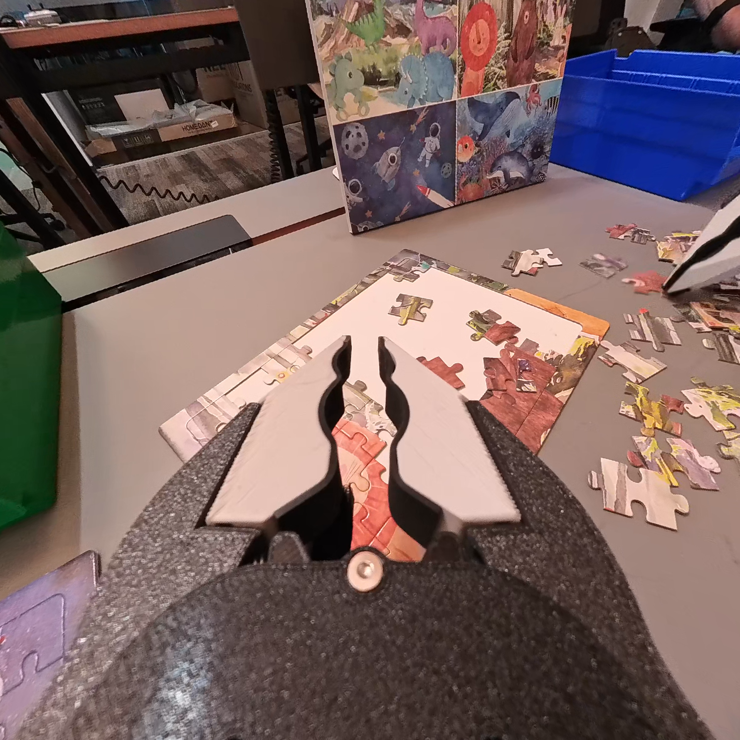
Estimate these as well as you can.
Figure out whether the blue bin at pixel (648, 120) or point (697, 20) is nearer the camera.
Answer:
blue bin at pixel (648, 120)
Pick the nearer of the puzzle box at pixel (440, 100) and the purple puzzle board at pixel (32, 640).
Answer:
purple puzzle board
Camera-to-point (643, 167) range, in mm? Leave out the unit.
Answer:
397
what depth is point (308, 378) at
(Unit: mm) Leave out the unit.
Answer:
104
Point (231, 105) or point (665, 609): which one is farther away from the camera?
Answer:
point (231, 105)
